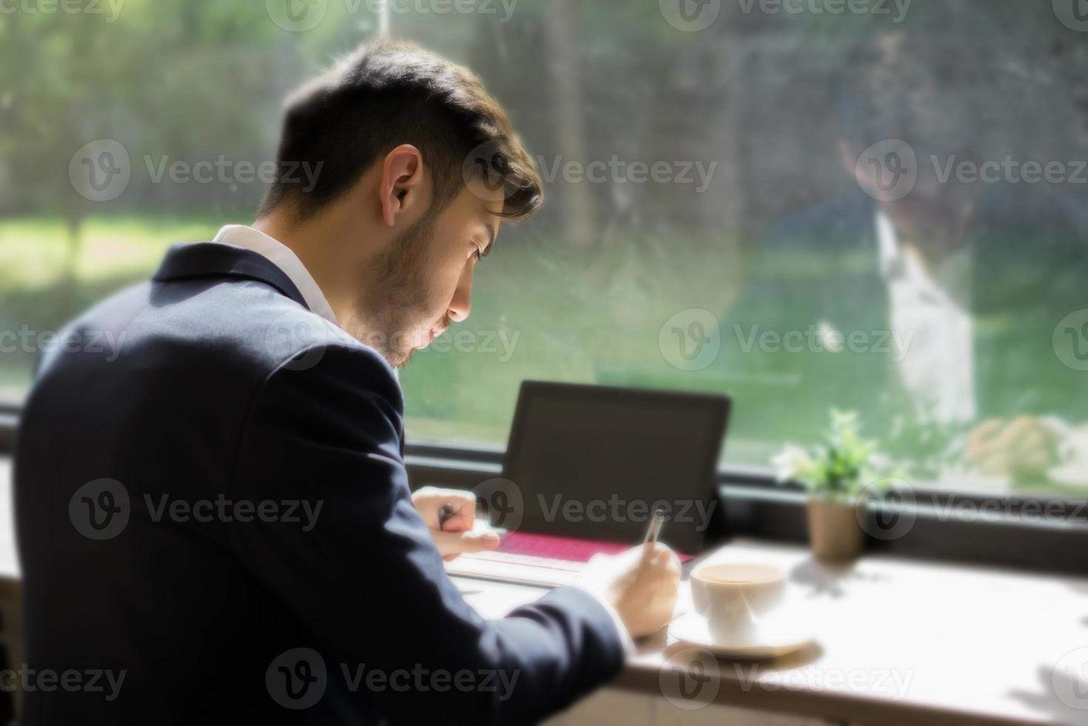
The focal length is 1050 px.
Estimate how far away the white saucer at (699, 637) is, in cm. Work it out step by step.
Opposite edges: (667, 633), (815, 640)
True size ~ 17.2 cm
Size in the image = sqrt((815 - 667)**2 + (640 - 633)**2) = 148 px
Depth = focal length * true size / size in the image = 1050 * 17.2 / 148 = 122.0 cm
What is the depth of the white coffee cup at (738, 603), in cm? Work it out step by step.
Opposite edges: (690, 591), (785, 591)
True size ~ 10.6 cm
Size in the image = 785 - 690 = 95 px
Depth = focal length * true size / size in the image = 1050 * 10.6 / 95 = 117.2 cm
